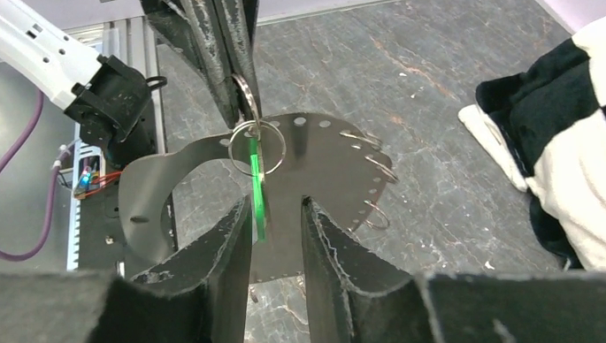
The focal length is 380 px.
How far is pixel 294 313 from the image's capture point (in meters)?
0.42

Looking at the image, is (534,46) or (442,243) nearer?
(442,243)

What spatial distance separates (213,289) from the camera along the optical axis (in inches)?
2.53

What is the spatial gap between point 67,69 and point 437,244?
45.6 centimetres

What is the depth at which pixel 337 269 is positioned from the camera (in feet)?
0.26

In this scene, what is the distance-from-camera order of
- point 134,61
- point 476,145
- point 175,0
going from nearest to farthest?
point 175,0
point 476,145
point 134,61

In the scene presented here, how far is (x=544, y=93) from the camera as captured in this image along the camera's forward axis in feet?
1.59

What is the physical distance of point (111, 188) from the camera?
19.18 inches

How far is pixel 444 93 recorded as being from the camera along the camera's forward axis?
0.60 metres

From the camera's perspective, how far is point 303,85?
1.976 feet

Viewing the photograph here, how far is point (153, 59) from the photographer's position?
2.058 feet

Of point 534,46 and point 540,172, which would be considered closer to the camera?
point 540,172

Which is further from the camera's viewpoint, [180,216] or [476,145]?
[476,145]

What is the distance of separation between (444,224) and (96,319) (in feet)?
1.62

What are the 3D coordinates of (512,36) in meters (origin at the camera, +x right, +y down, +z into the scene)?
(0.360, -0.233, 0.671)

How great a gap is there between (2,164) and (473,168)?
1.841 feet

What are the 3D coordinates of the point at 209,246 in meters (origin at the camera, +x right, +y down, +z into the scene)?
(-0.023, 0.018, 0.093)

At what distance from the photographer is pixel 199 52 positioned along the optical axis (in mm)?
125

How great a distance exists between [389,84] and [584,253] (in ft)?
1.09

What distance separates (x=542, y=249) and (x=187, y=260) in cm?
50.1

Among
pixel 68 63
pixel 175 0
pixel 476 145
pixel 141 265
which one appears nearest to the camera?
pixel 175 0

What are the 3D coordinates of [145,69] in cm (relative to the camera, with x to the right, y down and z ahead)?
(-26.2, -17.0, 61.5)

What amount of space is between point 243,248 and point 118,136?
37.4cm
